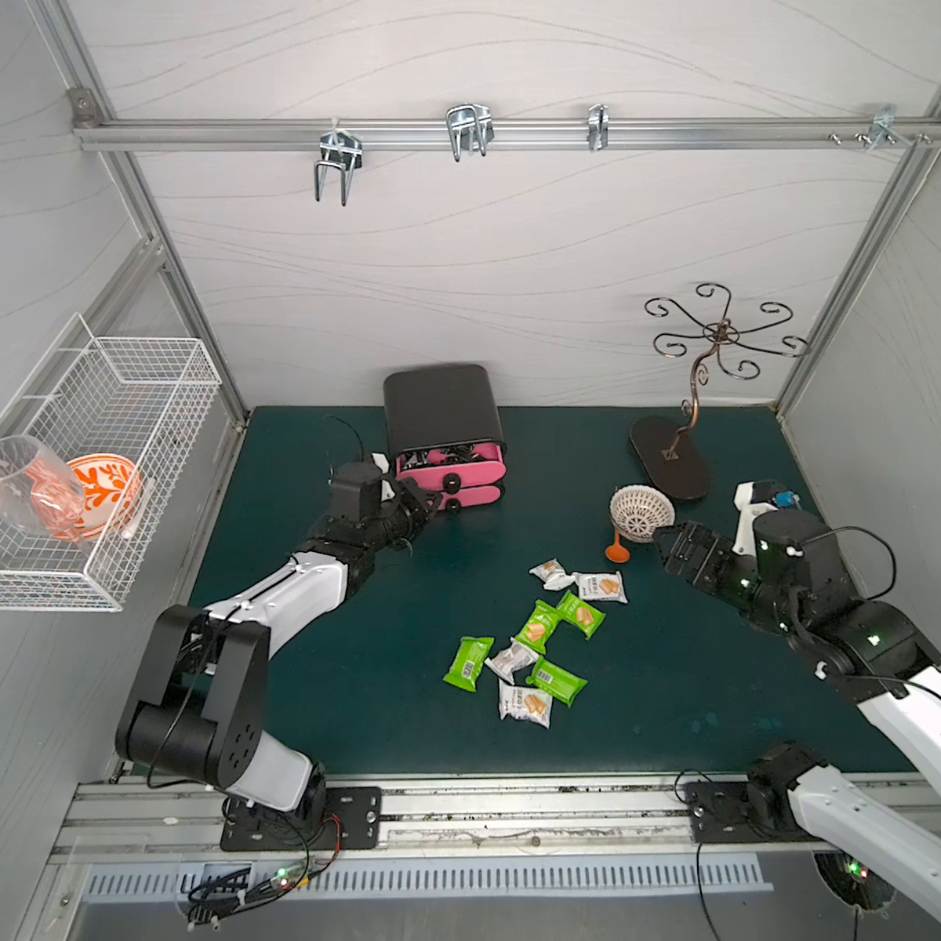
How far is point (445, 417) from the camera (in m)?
1.01
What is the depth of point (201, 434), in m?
0.78
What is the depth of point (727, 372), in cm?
82.7
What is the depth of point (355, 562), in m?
0.68
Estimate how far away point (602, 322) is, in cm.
113.5
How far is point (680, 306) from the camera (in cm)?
94.7
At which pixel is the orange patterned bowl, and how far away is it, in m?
(111, 485), 0.688 m
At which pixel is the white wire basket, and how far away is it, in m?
(99, 438), 0.763 m
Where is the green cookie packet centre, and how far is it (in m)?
(536, 632), 0.907 m
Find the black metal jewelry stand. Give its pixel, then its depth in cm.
(681, 475), 111.0 cm
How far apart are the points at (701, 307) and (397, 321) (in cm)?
55.6
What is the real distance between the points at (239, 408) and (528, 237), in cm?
71.9
